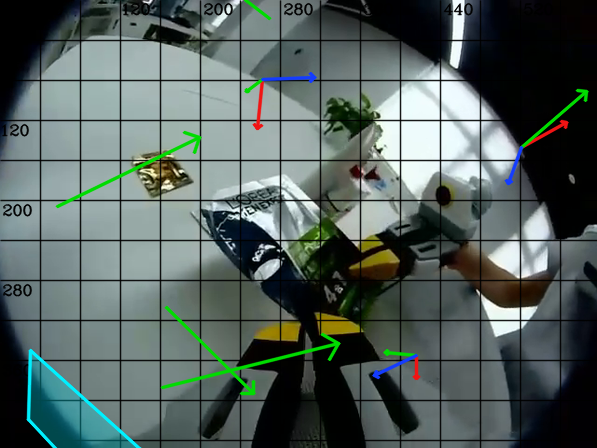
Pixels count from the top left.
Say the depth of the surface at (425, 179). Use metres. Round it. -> 2.1 m
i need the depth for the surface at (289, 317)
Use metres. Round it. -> 0.2 m
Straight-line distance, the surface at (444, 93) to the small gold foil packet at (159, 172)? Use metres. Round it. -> 3.0 m
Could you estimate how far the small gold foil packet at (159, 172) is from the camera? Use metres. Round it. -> 0.2 m
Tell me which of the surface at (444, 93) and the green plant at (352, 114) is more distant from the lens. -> The surface at (444, 93)
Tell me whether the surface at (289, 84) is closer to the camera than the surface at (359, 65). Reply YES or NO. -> NO
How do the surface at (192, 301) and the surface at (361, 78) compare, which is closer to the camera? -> The surface at (192, 301)
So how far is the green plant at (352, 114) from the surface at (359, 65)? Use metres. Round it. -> 2.1 m
